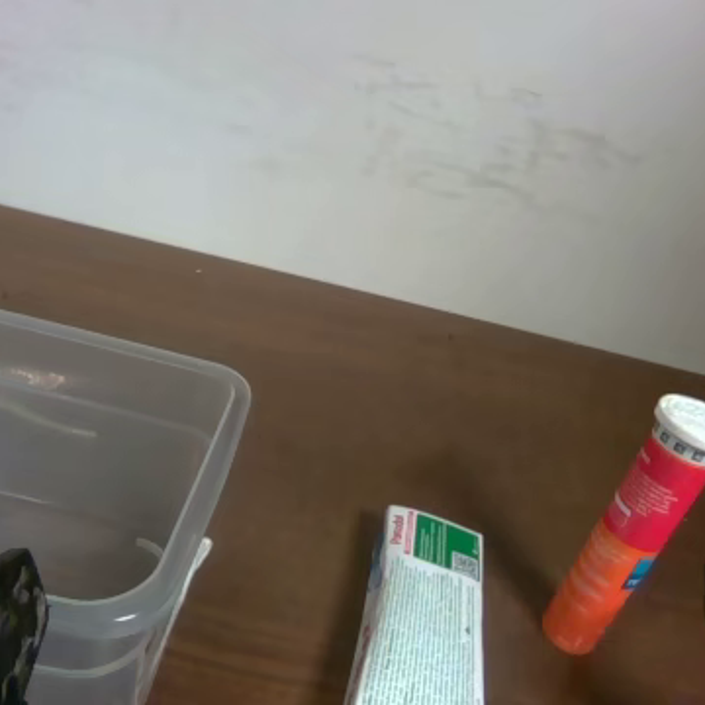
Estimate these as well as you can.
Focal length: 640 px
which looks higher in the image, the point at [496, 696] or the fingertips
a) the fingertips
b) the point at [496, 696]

a

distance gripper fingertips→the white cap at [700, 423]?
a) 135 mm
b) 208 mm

b

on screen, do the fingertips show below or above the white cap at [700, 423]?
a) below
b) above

a

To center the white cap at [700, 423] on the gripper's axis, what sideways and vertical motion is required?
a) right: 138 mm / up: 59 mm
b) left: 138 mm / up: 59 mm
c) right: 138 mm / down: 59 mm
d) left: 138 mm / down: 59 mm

c

